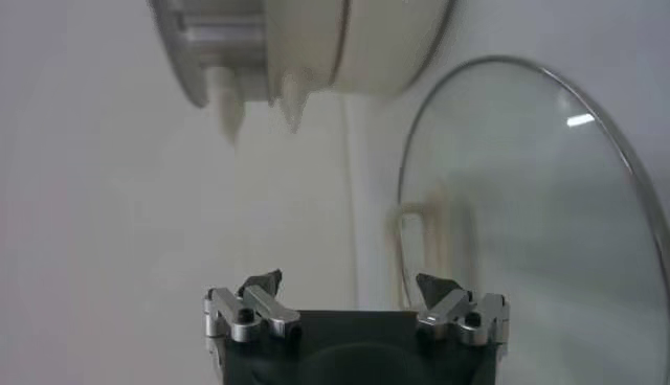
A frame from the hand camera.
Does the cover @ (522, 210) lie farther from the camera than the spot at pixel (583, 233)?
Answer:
Yep.
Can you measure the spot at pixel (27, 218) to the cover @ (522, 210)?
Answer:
0.732 meters.
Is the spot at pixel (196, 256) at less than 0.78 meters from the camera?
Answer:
Yep.
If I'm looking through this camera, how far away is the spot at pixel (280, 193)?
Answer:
0.643 meters.
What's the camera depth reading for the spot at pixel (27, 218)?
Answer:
0.574 meters.
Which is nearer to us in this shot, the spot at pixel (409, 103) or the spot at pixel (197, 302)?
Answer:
The spot at pixel (409, 103).
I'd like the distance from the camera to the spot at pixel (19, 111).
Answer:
0.574 meters.
